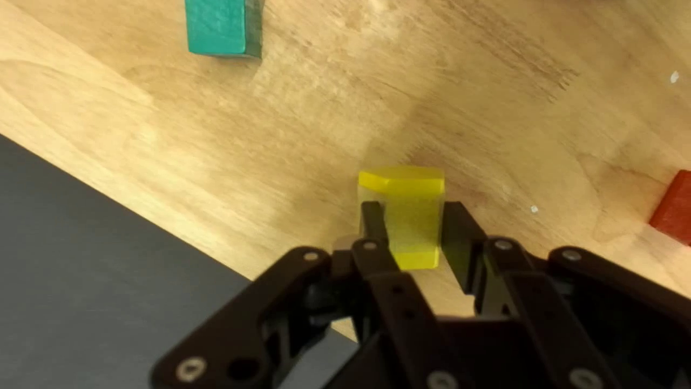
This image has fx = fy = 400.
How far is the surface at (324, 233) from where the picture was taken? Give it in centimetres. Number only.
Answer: 25.8
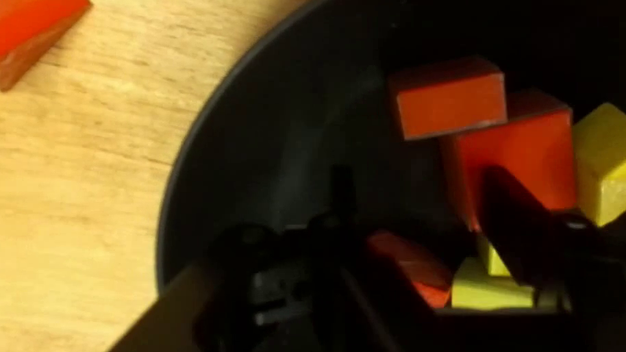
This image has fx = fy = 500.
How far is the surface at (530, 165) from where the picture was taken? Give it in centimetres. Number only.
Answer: 15.6
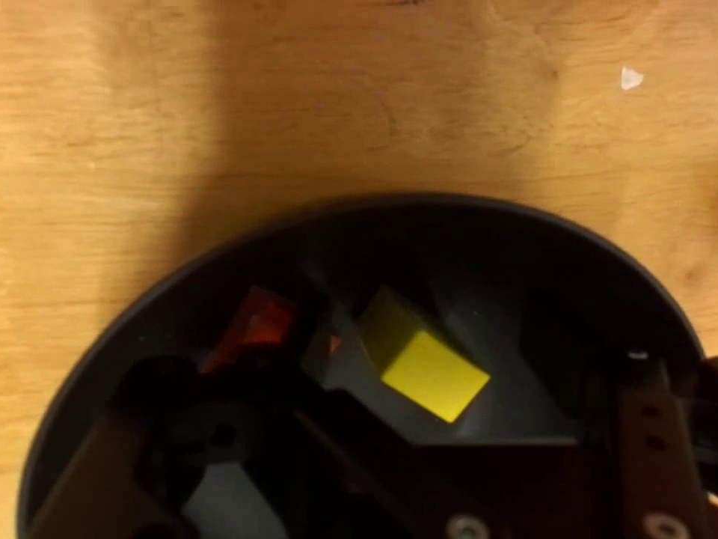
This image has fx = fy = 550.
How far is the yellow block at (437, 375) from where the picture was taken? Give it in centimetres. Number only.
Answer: 14.5
